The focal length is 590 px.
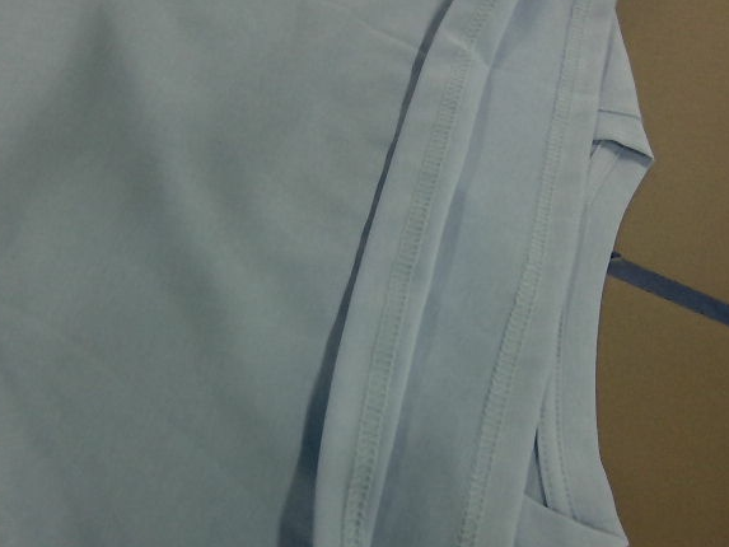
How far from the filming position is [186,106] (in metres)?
0.226

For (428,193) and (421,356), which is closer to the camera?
(421,356)

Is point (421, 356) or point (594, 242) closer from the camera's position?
point (421, 356)

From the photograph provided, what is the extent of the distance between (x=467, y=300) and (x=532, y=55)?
130 mm

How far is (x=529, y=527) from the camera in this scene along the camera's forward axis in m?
0.196

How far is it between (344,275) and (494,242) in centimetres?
6.3

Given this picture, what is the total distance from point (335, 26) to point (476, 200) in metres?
0.099

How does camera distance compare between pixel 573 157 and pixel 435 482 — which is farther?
pixel 573 157

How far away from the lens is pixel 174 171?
8.45 inches

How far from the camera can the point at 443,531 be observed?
0.622 feet

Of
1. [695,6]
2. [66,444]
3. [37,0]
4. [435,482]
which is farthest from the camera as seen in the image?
[695,6]

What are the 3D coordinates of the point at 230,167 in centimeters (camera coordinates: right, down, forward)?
(-5.0, -4.0, 22.0)

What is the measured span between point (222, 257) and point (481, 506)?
12.2 centimetres

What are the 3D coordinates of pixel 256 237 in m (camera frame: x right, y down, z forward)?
(-0.039, -0.013, 0.212)

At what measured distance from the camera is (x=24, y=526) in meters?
0.164

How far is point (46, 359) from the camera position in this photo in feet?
0.594

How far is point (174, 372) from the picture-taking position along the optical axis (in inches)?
7.43

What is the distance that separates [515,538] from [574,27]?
233 mm

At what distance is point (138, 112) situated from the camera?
0.721 feet

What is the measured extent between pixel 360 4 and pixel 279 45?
4.6 cm

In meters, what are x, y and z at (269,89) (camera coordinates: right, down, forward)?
(-0.038, -0.074, 0.237)

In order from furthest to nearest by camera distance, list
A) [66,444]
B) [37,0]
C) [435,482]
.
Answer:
1. [37,0]
2. [435,482]
3. [66,444]

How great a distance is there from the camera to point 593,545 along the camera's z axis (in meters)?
0.198
